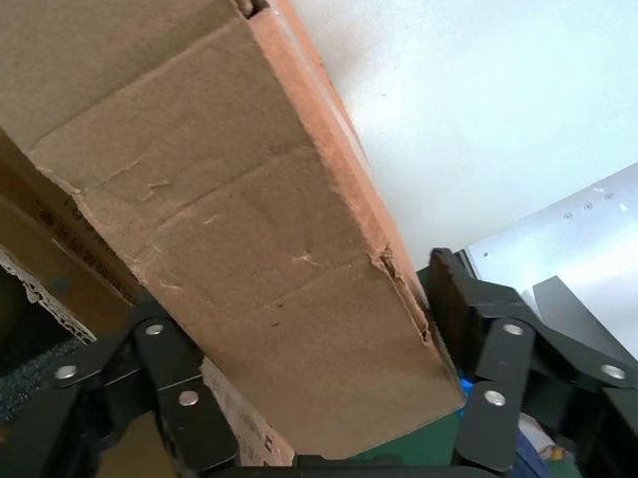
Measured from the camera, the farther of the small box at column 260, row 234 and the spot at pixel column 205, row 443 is the small box at column 260, row 234.
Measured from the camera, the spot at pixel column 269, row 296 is 0.114 metres away.
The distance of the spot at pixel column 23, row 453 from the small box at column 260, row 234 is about 0.063 metres.
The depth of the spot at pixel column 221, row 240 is 0.105 metres.
